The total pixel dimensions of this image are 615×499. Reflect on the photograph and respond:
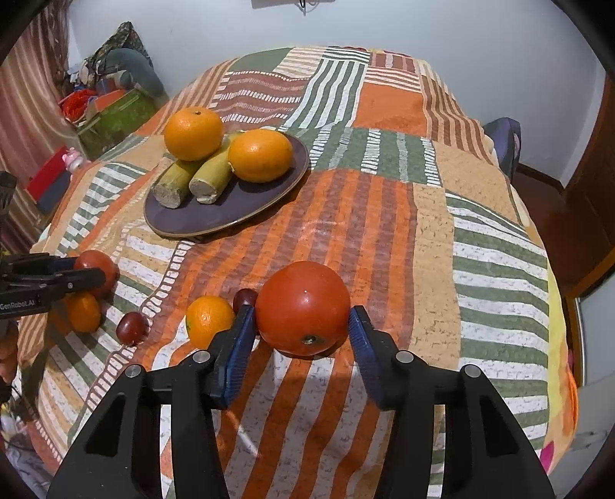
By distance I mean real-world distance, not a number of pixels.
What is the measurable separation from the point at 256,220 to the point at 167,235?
85 mm

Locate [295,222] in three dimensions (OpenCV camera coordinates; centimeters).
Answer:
(-0.4, -2.5, 19.0)

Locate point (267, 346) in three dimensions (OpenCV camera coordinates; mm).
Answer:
(-20, 54, 133)

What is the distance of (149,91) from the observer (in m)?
1.015

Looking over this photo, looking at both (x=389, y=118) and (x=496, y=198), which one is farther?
(x=389, y=118)

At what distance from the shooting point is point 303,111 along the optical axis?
1.139 ft

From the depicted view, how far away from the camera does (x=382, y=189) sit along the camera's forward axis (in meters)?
0.203

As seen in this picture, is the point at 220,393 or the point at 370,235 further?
the point at 370,235

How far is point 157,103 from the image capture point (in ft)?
3.815

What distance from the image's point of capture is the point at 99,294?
15.4 centimetres

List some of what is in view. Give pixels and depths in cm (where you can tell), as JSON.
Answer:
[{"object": "dark bag", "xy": [504, 141]}, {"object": "dark red grape", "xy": [245, 298], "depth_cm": 13.9}, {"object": "patchwork striped cloth", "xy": [384, 214], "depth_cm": 18.2}]

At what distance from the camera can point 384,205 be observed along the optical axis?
0.188 meters

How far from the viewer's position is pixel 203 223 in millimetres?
203

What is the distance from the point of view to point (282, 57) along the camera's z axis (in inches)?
16.31

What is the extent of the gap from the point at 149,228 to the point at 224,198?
8.7 cm

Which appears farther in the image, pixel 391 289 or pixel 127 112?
pixel 127 112

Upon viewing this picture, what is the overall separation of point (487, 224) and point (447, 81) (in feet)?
4.148

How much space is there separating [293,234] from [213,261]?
0.214 ft
